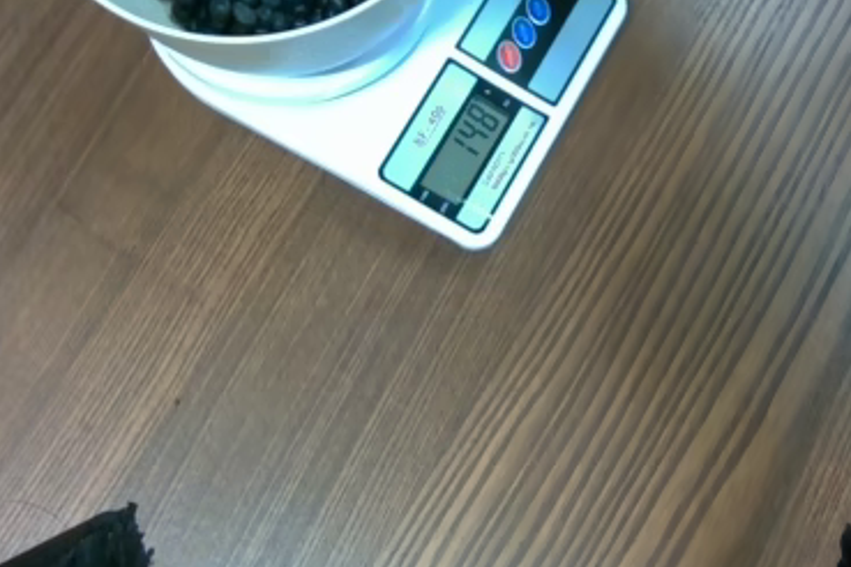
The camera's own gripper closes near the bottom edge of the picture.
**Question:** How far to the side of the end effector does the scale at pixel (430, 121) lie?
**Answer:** 38 mm left

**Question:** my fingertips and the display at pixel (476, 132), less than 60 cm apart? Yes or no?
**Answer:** yes

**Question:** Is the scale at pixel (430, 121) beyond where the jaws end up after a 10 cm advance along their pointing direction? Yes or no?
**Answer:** yes

